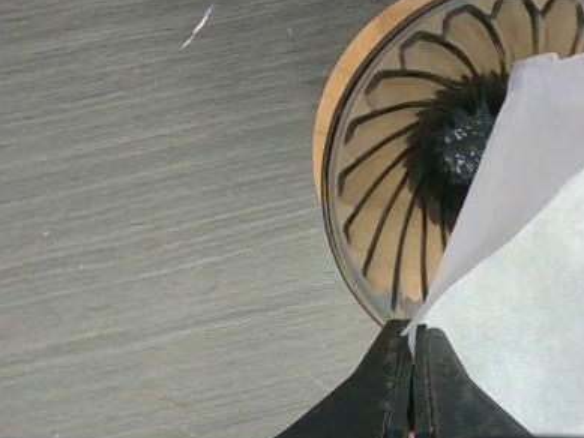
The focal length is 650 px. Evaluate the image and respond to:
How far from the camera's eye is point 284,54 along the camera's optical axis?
321 millimetres

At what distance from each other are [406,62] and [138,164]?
0.671 ft

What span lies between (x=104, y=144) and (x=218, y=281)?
0.284 feet

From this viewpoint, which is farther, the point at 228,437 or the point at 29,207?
the point at 228,437

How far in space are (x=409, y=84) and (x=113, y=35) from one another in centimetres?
19.9

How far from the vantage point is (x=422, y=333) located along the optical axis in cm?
12.8

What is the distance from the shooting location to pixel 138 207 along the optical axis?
1.133 ft

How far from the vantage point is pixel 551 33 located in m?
0.159

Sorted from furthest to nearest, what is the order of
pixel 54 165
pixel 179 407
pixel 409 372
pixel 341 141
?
pixel 179 407, pixel 54 165, pixel 341 141, pixel 409 372

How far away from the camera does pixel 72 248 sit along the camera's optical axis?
35.3 cm

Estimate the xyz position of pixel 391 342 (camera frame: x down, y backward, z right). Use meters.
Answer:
(0.024, -0.123, 0.019)

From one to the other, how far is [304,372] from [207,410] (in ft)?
0.192

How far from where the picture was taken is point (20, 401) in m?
0.378

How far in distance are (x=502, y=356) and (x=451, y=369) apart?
47mm

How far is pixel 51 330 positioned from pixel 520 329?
285mm

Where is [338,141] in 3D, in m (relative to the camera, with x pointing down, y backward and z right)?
(-0.019, -0.162, 0.012)

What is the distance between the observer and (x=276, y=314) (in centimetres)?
35.8

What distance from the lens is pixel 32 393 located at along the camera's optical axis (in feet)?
1.236

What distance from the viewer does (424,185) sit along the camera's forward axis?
0.568 feet

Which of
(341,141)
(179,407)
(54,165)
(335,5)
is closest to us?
(341,141)

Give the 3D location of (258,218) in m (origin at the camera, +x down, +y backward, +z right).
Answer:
(0.000, -0.344, -0.015)

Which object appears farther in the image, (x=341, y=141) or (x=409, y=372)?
(x=341, y=141)
